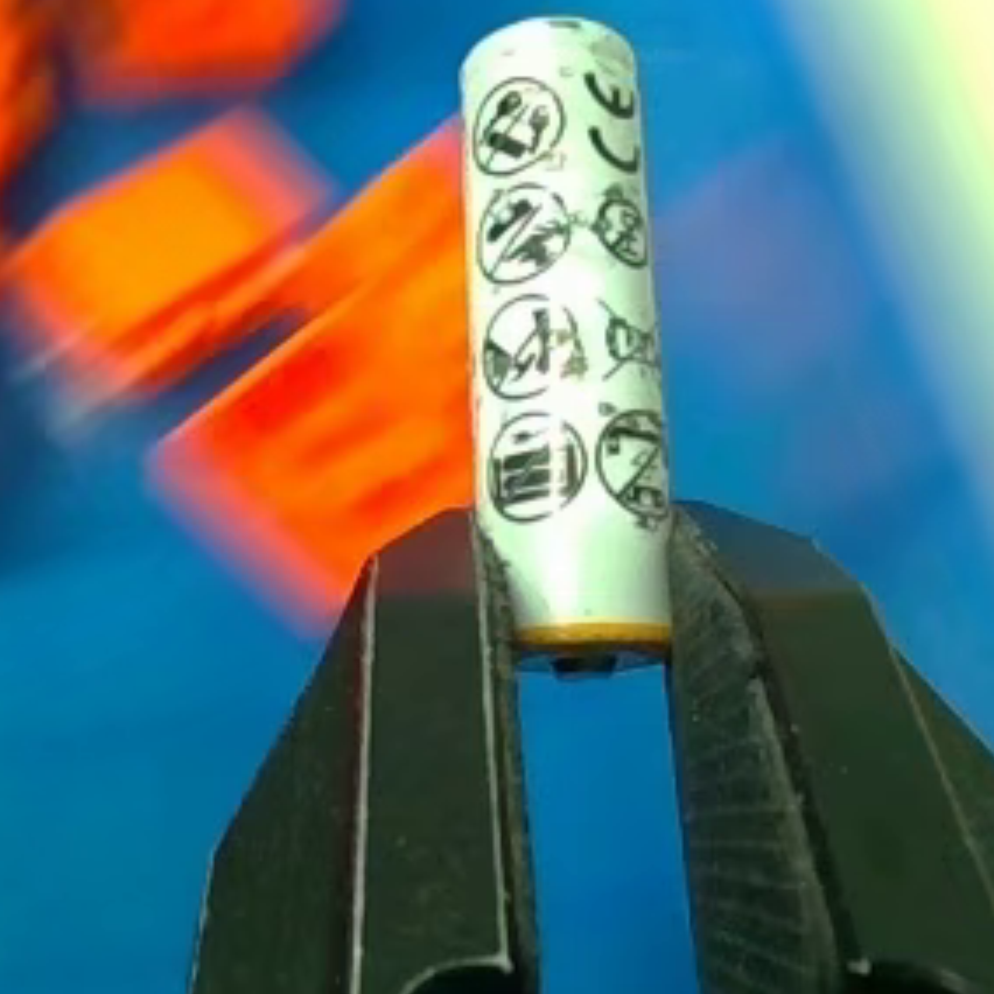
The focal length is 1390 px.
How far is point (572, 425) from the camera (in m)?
0.097
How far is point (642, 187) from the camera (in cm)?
10.9
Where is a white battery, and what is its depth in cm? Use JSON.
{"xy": [565, 344], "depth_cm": 10.0}
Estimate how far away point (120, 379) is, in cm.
16.5
